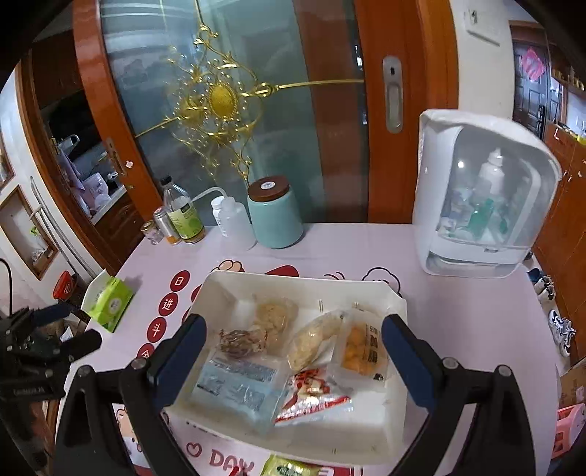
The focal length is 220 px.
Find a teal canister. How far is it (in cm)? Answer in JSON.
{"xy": [273, 210], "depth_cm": 43.2}
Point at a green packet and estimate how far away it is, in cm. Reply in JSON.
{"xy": [106, 298], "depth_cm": 39.1}
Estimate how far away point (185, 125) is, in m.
0.442
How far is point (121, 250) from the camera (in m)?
1.165
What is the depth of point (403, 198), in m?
0.469
